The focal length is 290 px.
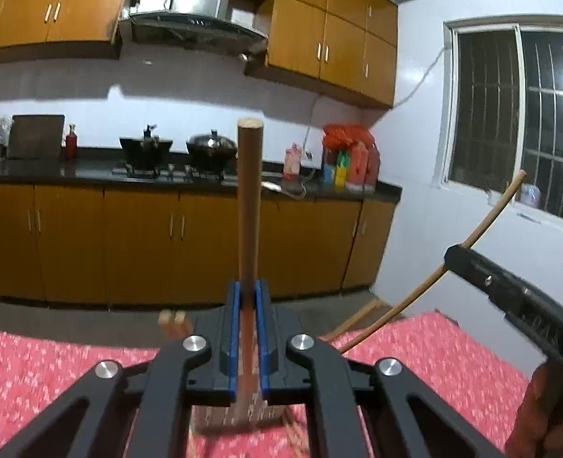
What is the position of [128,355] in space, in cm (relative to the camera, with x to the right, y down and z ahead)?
(-25.2, 22.0, 39.9)

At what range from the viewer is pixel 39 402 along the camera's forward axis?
233 mm

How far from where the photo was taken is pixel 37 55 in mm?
1012

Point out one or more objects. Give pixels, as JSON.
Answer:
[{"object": "upright wooden stick", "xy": [249, 199]}]

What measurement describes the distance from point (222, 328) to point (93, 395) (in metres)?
0.046

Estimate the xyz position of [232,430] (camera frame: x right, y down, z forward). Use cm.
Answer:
(-5.8, 28.0, 31.7)

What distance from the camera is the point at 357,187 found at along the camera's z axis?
2.049m

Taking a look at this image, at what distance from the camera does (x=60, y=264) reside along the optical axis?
1121 mm

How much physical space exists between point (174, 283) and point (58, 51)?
1.578 m

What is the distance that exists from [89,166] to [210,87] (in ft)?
3.120

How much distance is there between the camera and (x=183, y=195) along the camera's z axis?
131.7 centimetres

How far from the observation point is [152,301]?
142.7 cm

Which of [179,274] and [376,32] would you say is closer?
[179,274]

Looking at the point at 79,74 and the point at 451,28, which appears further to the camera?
the point at 451,28

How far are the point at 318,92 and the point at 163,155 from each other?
1.291 m

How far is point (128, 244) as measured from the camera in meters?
1.264

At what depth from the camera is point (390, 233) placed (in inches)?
82.14

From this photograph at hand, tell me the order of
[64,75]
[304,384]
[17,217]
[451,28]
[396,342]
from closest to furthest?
1. [304,384]
2. [396,342]
3. [17,217]
4. [64,75]
5. [451,28]
